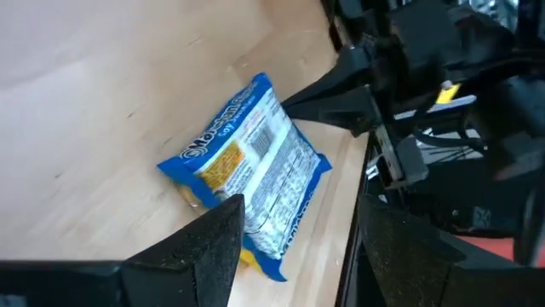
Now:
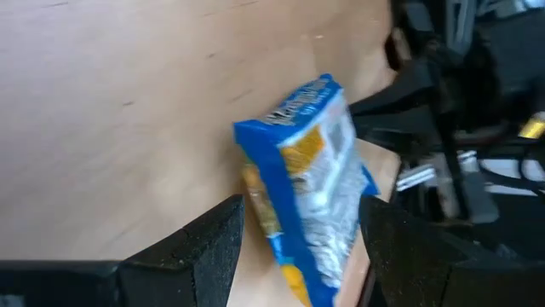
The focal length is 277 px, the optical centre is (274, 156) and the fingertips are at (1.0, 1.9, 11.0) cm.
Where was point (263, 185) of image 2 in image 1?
[198, 199]
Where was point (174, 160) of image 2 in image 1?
[112, 209]
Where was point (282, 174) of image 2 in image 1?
[207, 190]
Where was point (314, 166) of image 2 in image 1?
[232, 178]
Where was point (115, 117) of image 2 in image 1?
[48, 188]
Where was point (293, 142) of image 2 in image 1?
[207, 167]
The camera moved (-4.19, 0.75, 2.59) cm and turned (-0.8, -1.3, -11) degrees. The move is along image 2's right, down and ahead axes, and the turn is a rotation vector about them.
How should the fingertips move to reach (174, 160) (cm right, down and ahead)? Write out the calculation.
Same point in image 1: (112, 209)
Lens distortion: small
Corrected for the turn = (112, 209) rotated by (0.8, 1.3, 11) degrees = (114, 174)
Parallax in x = 114 - 174 = -60 px
Pixels from centre = 114 - 274 = -160 px
Depth = (focal length · move right - pixels from centre · move ahead) / parallax = (277 · (-4.19) - (-160) · 2.59) / (-60) = (-1160.63 - (-414.4)) / (-60) = -746.23 / (-60) = 12.4 cm
Right of the camera = (x - centre x) · depth / focal length = (174 - 274) · 12.4 / 277 = -4.5 cm
Down from the camera = (y - centre y) · depth / focal length = (160 - 156) · 12.4 / 277 = 0.2 cm
From the fingertips = (right, down, depth) - fingertips = (-4.5, 0.2, 12.4) - (1.0, 1.9, 11.0) = (-5.5, -1.7, 1.4) cm
Would closing now pinch that exact spot? no
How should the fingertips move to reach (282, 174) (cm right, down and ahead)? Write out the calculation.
Same point in image 1: (207, 190)
Lens distortion: small
Corrected for the turn = (207, 190) rotated by (0.8, 1.3, 11) degrees = (209, 173)
Parallax in x = 209 - 282 = -73 px
Pixels from centre = 209 - 274 = -65 px
Depth = (focal length · move right - pixels from centre · move ahead) / parallax = (277 · (-4.19) - (-65) · 2.59) / (-73) = (-1160.63 - (-168.35)) / (-73) = -992.28 / (-73) = 13.6 cm
Right of the camera = (x - centre x) · depth / focal length = (282 - 274) · 13.6 / 277 = 0.4 cm
Down from the camera = (y - centre y) · depth / focal length = (174 - 156) · 13.6 / 277 = 0.9 cm
From the fingertips = (right, down, depth) - fingertips = (0.4, 0.9, 13.6) - (1.0, 1.9, 11.0) = (-0.6, -1.0, 2.6) cm
Would closing now pinch that exact spot? no
